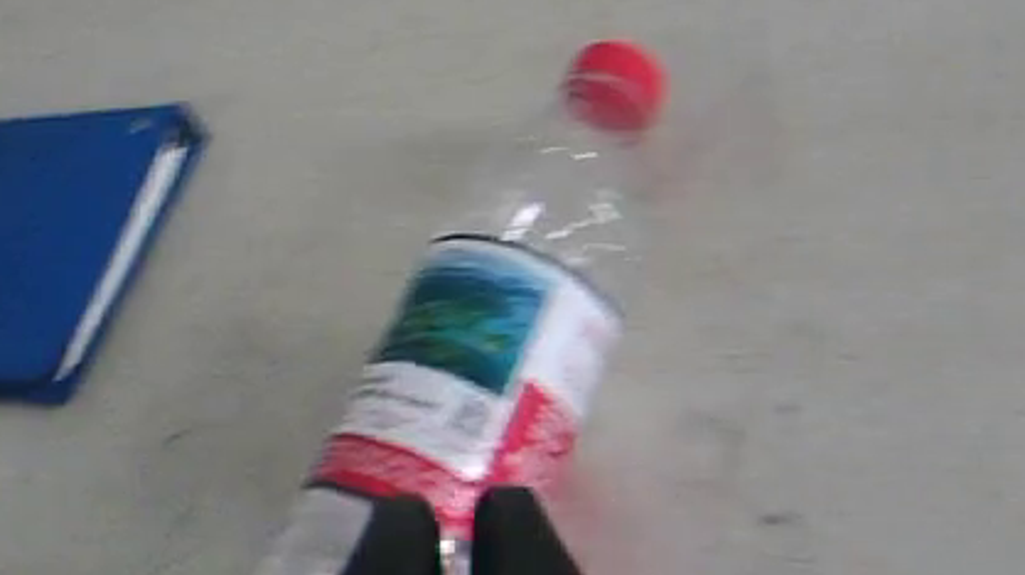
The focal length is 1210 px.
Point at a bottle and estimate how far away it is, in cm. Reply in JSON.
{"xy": [468, 404], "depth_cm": 32.7}
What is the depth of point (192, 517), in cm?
42.4
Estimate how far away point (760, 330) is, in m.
0.371
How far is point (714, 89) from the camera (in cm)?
44.7
